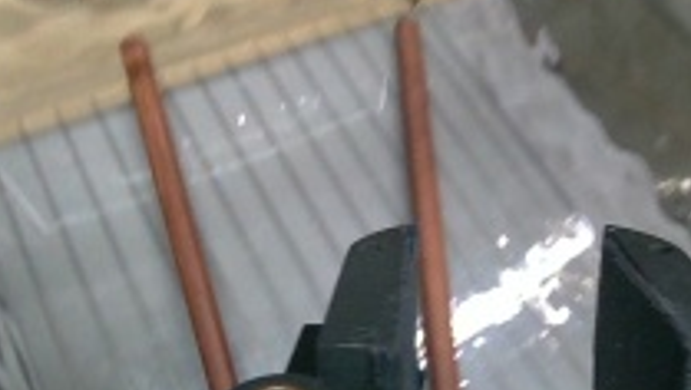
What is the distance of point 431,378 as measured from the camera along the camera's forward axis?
0.578 ft

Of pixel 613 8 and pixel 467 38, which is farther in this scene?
pixel 467 38

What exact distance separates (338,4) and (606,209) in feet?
0.365

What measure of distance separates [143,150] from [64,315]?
5.2cm

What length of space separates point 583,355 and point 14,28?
17.5 cm

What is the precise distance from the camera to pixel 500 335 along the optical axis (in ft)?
0.611

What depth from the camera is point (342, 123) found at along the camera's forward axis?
0.728ft

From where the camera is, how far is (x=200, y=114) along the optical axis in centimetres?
22.3

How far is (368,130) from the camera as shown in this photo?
22.1 centimetres

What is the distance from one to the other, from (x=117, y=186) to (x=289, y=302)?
0.059 m

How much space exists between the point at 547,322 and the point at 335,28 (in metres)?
0.118

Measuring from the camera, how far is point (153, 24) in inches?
8.88

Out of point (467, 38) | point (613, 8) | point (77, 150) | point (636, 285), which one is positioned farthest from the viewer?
point (467, 38)

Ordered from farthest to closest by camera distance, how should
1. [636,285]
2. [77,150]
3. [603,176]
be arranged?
[77,150] → [603,176] → [636,285]

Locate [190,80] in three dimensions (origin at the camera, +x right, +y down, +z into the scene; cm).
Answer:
(-4.6, -3.4, 22.9)

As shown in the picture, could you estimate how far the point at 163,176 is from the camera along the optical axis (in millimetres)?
205

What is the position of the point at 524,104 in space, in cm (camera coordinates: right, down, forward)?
(5.6, -2.8, 22.2)

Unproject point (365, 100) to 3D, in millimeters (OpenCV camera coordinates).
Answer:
(7, -29, 227)

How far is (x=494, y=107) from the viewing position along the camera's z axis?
226 mm

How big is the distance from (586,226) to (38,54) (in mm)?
163

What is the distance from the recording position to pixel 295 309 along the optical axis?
0.190 m

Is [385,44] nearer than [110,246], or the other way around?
[110,246]
